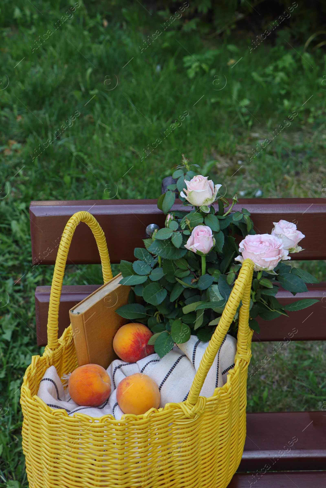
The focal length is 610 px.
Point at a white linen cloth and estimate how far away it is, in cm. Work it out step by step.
Pixel: (154, 367)
Endpoints: (43, 399), (233, 358)
Span in pixels = √((233 - 43)² + (399 - 358)²) = 194 px
Actual span ≈ 32.4 cm
Distance from the camera = focal length · actual span / span in pixels = 610 · 32.4 / 194 = 101.9 cm
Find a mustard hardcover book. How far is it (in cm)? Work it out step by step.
Pixel: (98, 323)
Endpoints: (85, 363), (118, 275)
Span in pixels = √((118 - 85)² + (363 - 275)²) = 94 px
Actual span ≈ 16.2 cm
Distance from the camera = focal length · actual span / span in pixels = 610 · 16.2 / 94 = 105.1 cm
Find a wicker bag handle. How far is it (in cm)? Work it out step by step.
Pixel: (223, 328)
Endpoints: (192, 405), (252, 262)
Span in pixels = √((252 - 192)² + (405 - 262)²) = 155 px
Actual span ≈ 22.3 cm
Distance from the camera = focal length · actual span / span in pixels = 610 · 22.3 / 155 = 87.8 cm
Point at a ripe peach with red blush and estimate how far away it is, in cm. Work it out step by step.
Pixel: (138, 394)
Endpoints: (117, 396), (159, 392)
Span in pixels = √((159 - 117)² + (396 - 392)²) = 42 px
Actual span ≈ 6.8 cm
Distance from the camera = focal length · actual span / span in pixels = 610 · 6.8 / 42 = 98.8 cm
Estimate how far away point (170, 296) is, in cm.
104.3
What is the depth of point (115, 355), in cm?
110.6
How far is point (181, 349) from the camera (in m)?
1.04
